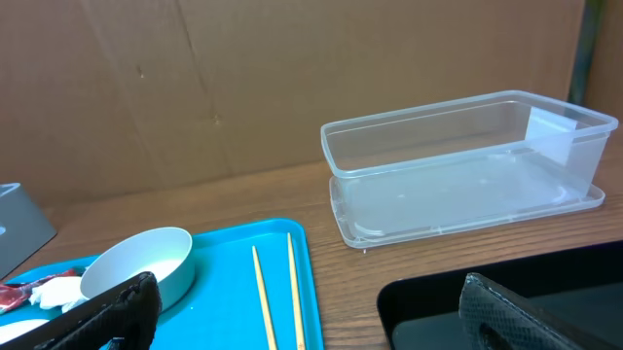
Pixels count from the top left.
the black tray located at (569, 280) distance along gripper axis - 141 mm
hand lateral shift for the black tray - right by 229 mm
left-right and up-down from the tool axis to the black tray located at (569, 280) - right by 229 mm, then down by 129 mm
